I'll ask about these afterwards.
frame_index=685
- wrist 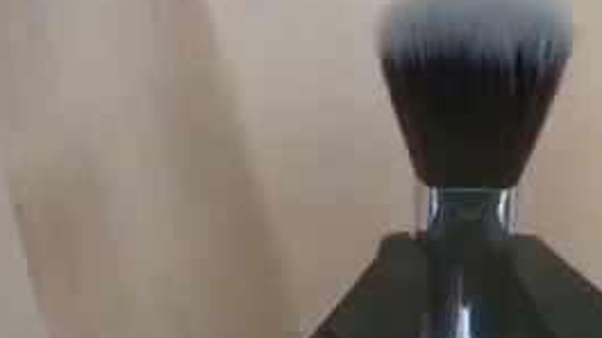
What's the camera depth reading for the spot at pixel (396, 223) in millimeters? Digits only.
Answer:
165
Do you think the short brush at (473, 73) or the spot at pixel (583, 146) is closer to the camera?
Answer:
short brush at (473, 73)
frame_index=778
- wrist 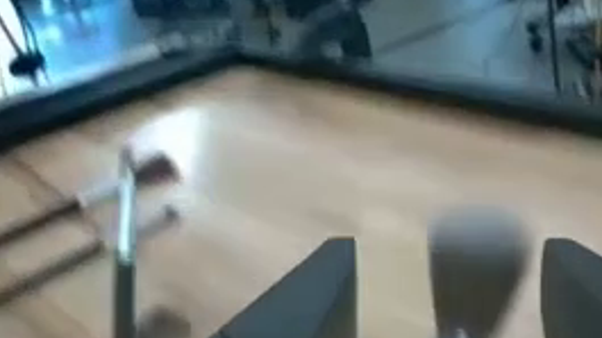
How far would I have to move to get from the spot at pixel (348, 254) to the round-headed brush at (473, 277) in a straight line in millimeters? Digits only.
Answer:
51
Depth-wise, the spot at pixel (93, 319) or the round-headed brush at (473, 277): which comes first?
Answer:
round-headed brush at (473, 277)
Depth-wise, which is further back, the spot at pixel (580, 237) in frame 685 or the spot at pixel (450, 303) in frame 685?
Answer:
spot at pixel (580, 237) in frame 685
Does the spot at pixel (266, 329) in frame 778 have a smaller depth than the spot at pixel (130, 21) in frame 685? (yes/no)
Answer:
yes
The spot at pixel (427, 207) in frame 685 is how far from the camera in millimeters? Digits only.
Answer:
96
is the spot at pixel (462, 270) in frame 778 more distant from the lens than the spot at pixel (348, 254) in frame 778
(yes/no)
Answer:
yes
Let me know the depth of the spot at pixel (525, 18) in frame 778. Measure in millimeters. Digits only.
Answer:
3634
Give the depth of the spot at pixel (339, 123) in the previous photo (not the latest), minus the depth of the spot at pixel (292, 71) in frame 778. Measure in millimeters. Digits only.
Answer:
-506
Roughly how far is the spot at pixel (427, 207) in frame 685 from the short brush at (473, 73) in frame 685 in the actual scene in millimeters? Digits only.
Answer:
19
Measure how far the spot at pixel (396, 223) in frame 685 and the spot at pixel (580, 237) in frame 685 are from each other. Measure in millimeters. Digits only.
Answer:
43
